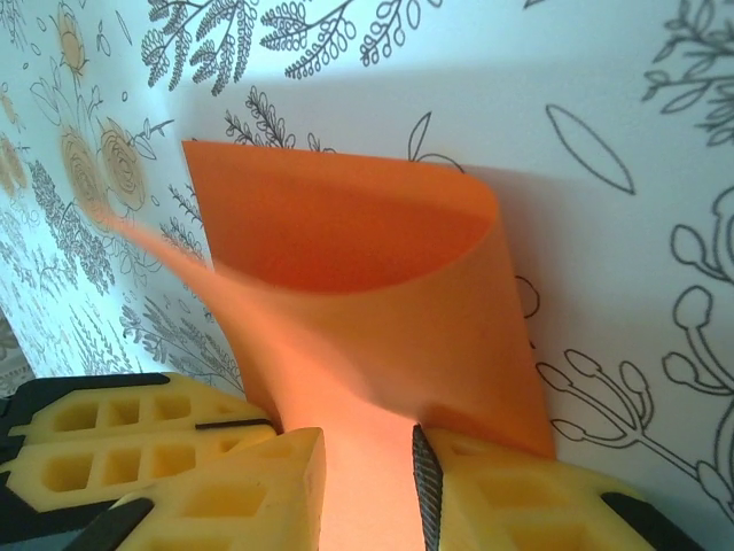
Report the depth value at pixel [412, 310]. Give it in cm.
Pixel [412, 310] sits 7.8 centimeters from the camera.
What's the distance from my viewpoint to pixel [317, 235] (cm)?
From the look of it, pixel [317, 235] is 9.0 centimeters from the camera.
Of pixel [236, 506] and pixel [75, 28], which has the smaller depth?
Comparing pixel [236, 506] with pixel [75, 28], the nearer to the camera is pixel [236, 506].
